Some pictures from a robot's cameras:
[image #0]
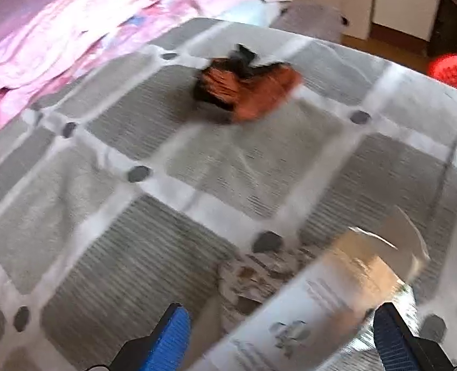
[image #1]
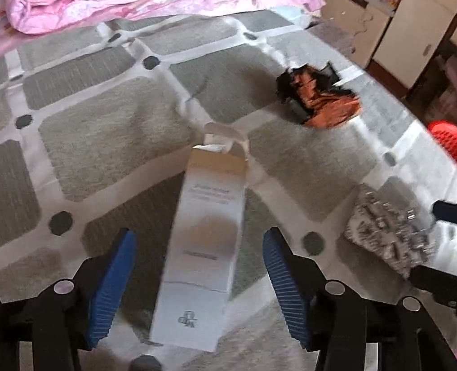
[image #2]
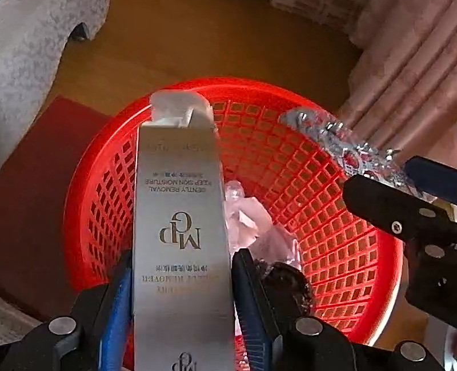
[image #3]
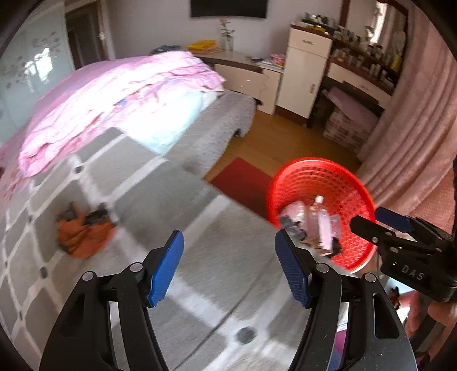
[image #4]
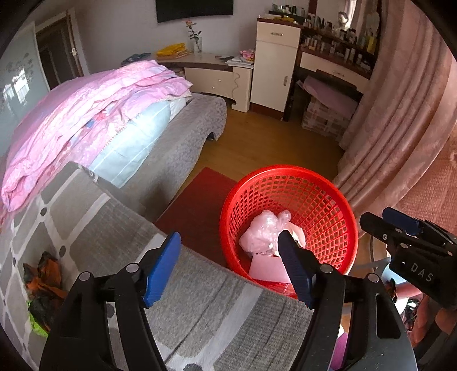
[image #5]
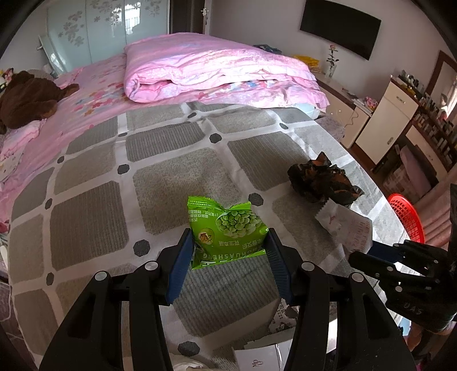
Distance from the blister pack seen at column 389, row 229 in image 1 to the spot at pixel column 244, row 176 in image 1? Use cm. 13.1 cm.
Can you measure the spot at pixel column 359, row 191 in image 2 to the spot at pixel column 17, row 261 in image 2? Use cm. 33.6 cm.
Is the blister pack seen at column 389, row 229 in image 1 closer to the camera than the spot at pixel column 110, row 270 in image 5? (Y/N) N.
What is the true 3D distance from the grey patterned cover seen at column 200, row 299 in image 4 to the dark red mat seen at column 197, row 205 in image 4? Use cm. 32.1 cm.
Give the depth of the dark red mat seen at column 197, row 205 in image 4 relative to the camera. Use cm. 44.2 cm.
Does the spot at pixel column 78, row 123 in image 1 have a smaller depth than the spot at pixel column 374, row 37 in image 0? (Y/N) Y.
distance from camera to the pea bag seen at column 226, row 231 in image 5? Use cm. 11.5 cm.
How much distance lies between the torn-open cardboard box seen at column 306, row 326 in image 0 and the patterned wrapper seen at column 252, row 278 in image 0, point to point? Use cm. 5.1 cm.
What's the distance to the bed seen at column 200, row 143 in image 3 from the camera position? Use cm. 74.6 cm.
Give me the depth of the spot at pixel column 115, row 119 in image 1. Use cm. 19.3 cm.
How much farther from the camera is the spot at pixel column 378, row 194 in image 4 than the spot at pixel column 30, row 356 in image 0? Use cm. 34.6 cm.
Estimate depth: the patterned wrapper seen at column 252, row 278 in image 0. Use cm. 15.9 cm.
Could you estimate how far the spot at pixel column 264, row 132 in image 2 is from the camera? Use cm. 27.3 cm.
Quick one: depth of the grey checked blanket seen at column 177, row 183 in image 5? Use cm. 18.5 cm.
